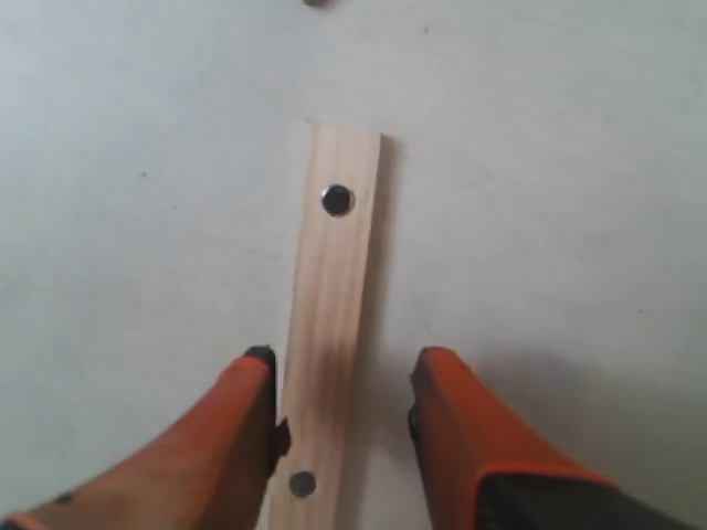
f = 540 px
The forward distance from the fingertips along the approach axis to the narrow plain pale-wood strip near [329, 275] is 18 millimeters.
